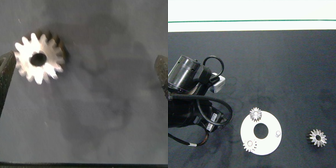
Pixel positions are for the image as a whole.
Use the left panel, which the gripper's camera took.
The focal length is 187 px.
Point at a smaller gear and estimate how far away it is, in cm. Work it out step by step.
Location: (39, 57)
Edges: (39, 31), (39, 84)
Size in the image = 84 − 31 = 53 px
True size ≈ 4.9 cm
Depth = focal length × true size / size in the image = 187 × 4.9 / 53 = 17.3 cm
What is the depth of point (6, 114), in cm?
20.7
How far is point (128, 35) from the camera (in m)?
0.176
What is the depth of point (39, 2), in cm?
16.5
